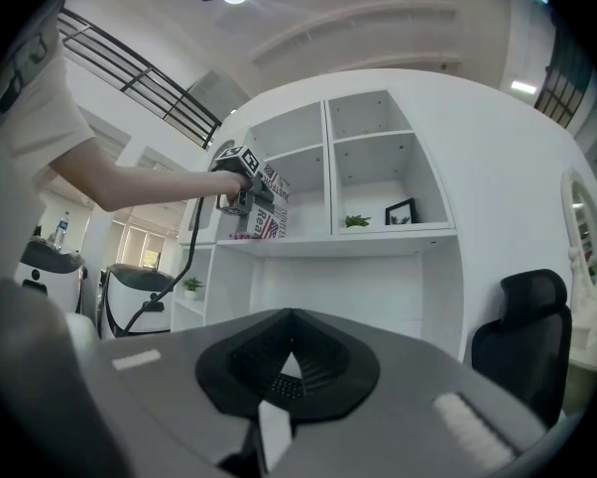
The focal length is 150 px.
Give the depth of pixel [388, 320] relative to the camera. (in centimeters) roughly 44.8 centimeters
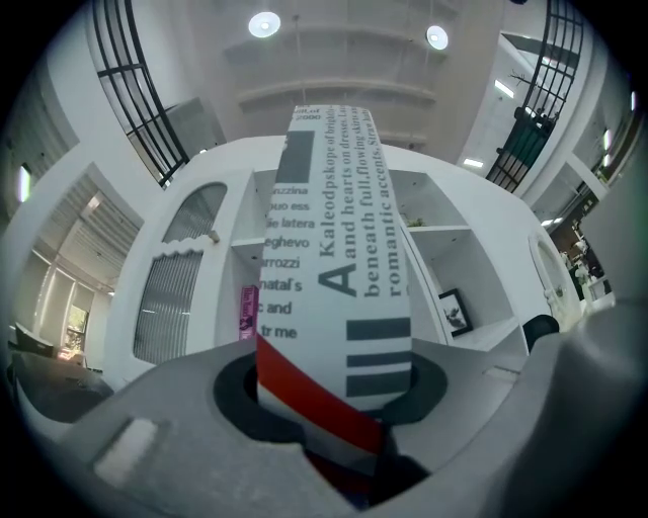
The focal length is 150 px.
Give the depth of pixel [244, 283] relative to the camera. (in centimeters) roughly 35.1 centimeters
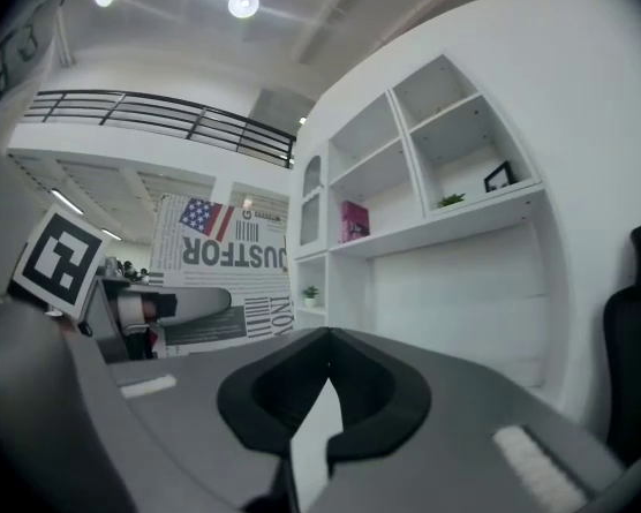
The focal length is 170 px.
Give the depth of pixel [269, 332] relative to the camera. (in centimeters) roughly 20.0 centimeters
